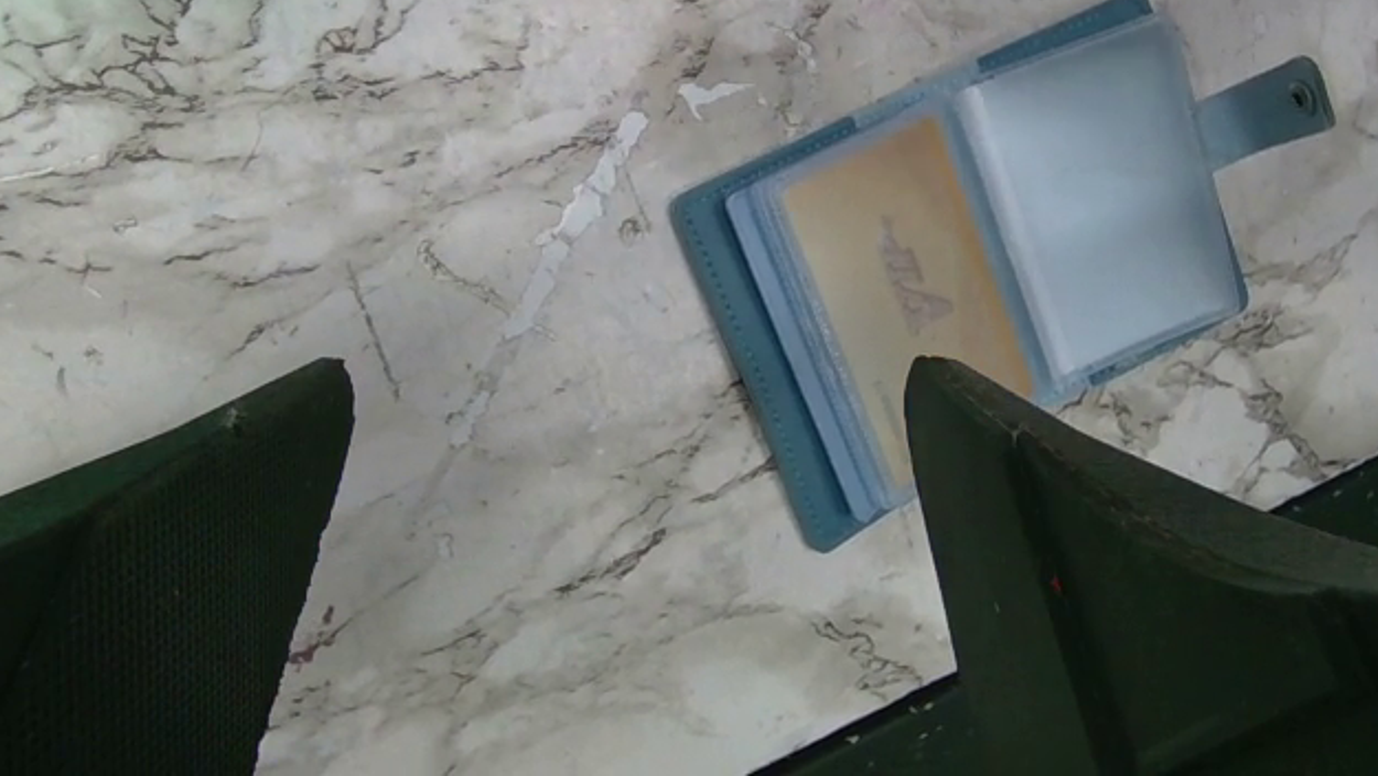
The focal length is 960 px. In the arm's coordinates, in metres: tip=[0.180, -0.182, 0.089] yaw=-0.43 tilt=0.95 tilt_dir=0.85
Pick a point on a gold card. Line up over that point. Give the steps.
Gold card: pixel (876, 212)
Where the gripper would land: (510, 345)
Gap right in the picture: about 0.094 m
Gap up in the picture: about 0.032 m
Picture right, in the arm's axes = (cos(yaw), sin(yaw)) = (cos(-0.43), sin(-0.43)) = (0.909, -0.417)
Picture up, in the arm's axes = (-sin(yaw), cos(yaw)) = (0.417, 0.909)
Move = gap right * picture right + gap up * picture up = 0.094 * (0.909, -0.417) + 0.032 * (0.417, 0.909) = (0.099, -0.010) m
Target = tip + move = (0.180, -0.182) + (0.099, -0.010) = (0.279, -0.192) m
Length of the move = sqrt(0.099^2 + (-0.010)^2) = 0.100 m
Lined up before moving (within 0.02 m)? 0.100 >= 0.02, so no
